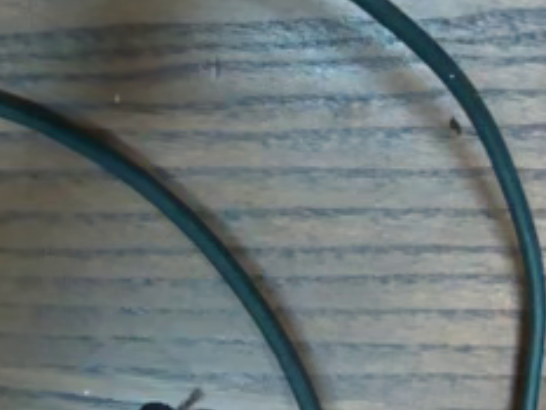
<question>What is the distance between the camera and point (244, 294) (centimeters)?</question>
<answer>I'd say 14.3 centimeters.</answer>
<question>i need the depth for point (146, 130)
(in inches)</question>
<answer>It's 5.5 inches away.</answer>
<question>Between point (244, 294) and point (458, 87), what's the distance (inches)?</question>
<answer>Roughly 2.1 inches in a straight line.</answer>
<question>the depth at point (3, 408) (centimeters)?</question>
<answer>It's roughly 14.8 centimeters from the lens.</answer>
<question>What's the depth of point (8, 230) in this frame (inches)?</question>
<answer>The depth is 5.5 inches.</answer>
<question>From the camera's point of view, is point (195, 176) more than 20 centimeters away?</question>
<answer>No.</answer>
